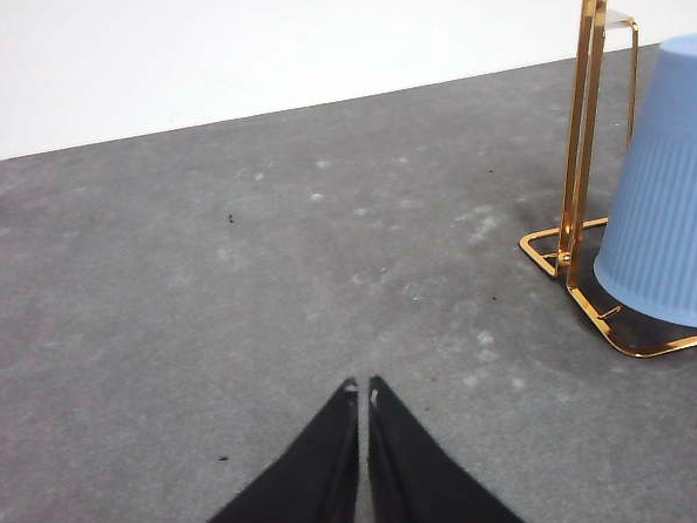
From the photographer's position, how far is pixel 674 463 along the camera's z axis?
0.732ft

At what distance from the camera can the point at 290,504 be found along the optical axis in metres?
0.075

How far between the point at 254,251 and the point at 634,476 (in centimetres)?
28.9

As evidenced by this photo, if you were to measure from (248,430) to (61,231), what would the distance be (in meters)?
0.314

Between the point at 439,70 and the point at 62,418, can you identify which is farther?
the point at 439,70

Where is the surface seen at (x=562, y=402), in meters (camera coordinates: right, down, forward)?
(0.104, 0.069, 0.257)

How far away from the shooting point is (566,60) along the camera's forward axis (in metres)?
0.734

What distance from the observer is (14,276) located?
1.393 ft

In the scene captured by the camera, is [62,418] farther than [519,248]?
No

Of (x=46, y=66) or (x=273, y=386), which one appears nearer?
(x=273, y=386)

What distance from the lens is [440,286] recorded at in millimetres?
345

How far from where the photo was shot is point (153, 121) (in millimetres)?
676

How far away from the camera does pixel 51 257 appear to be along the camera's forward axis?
0.442 m

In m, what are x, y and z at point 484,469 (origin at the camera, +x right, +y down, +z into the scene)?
(0.059, 0.091, 0.232)

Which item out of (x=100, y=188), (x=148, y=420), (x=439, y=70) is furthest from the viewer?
(x=439, y=70)

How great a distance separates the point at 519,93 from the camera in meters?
0.643

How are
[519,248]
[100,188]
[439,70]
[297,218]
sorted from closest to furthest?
[519,248], [297,218], [100,188], [439,70]

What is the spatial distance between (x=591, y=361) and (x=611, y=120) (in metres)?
0.357

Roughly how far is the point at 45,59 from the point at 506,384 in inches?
24.42

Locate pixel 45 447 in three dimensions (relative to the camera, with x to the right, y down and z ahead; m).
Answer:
(-0.154, 0.095, 0.276)

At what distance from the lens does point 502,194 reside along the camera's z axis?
0.439 meters

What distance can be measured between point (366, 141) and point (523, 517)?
1.427 ft

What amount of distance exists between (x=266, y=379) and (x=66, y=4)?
1.727 feet
